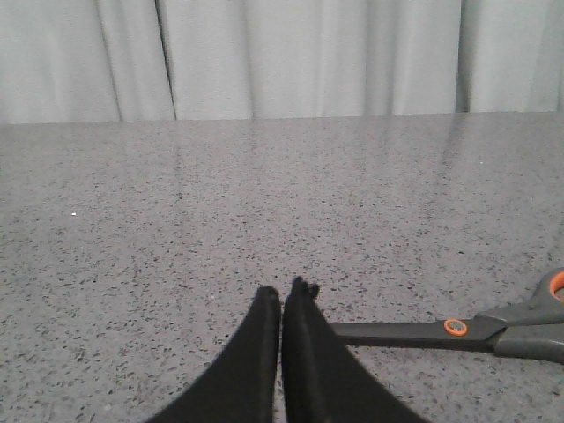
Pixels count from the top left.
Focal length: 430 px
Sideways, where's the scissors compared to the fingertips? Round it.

right 5 inches

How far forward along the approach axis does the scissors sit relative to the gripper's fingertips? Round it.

~3 inches

